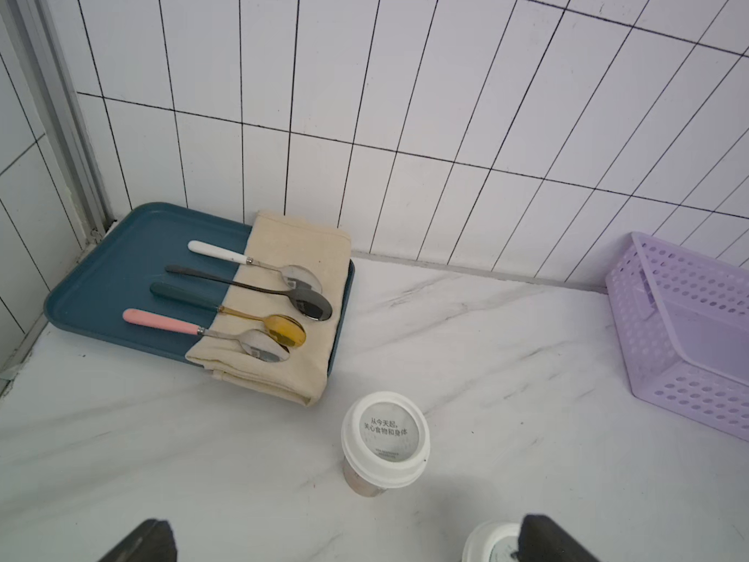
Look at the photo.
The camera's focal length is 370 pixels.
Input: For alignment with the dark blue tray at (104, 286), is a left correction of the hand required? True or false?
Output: True
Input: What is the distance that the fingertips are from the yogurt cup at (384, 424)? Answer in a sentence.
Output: The straight-line distance between the gripper tips and the yogurt cup at (384, 424) is 8.3 inches.
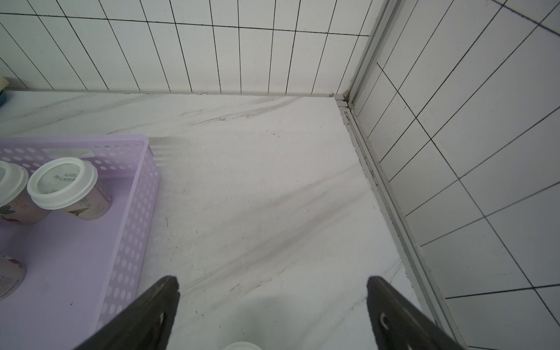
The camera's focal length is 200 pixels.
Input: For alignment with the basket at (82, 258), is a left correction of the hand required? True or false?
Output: True
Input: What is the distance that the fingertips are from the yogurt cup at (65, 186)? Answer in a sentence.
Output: The straight-line distance between the gripper tips and the yogurt cup at (65, 186) is 13.1 inches.
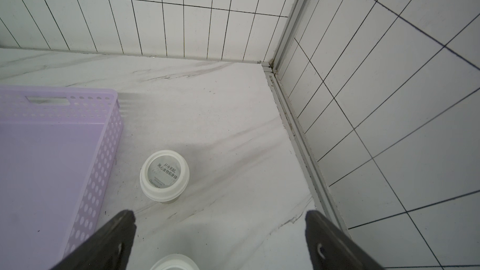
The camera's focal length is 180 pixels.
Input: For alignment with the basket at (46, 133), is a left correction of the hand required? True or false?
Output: True
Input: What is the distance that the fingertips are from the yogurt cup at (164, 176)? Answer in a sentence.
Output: The straight-line distance between the gripper tips and the yogurt cup at (164, 176) is 7.7 inches.
